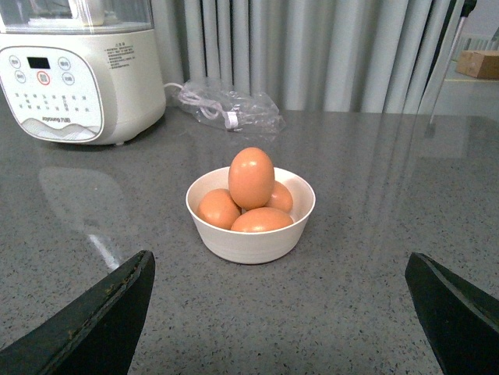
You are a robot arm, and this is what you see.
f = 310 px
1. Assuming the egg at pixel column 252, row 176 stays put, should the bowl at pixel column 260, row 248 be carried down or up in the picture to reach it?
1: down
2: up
2: up
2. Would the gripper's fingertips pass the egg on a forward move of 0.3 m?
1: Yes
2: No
1: Yes
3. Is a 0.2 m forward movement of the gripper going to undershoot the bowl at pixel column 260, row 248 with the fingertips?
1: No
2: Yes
1: No
